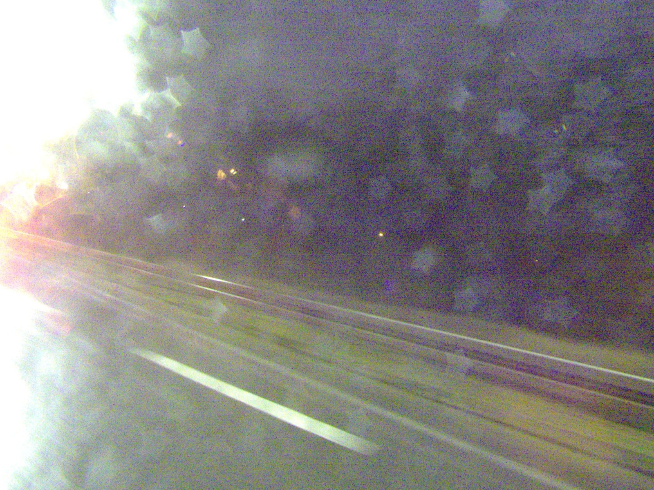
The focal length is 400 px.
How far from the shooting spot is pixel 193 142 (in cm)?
1071

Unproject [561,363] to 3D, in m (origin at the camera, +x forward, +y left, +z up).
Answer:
(8.07, -4.71, -2.30)

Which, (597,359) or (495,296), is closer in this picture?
(597,359)

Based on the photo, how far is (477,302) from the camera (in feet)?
47.8

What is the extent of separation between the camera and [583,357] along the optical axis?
27.0ft

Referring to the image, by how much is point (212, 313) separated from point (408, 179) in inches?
494

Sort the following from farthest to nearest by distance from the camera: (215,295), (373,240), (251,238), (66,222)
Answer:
(66,222) → (251,238) → (373,240) → (215,295)

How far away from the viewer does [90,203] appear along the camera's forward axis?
31.2 meters

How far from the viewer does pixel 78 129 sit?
61.7 feet

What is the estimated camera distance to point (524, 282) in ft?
51.9

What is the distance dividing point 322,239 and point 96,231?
18.1 m

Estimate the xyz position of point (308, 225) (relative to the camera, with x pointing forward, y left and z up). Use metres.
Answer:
(21.55, 0.96, 0.98)

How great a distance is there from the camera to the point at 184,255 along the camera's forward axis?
23.4 meters

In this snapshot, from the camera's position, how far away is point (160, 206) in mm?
10611

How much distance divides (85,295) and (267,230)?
1372cm

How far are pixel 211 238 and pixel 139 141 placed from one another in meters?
13.8

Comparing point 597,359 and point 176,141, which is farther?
point 176,141

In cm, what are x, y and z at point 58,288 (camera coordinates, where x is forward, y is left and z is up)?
(998, 670, -104)

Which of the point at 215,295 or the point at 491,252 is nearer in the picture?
the point at 215,295

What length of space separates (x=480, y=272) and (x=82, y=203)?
29.8m

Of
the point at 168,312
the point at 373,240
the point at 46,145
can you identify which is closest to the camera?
the point at 168,312

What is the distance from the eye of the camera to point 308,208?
20.9 meters

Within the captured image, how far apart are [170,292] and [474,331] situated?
25.3 feet
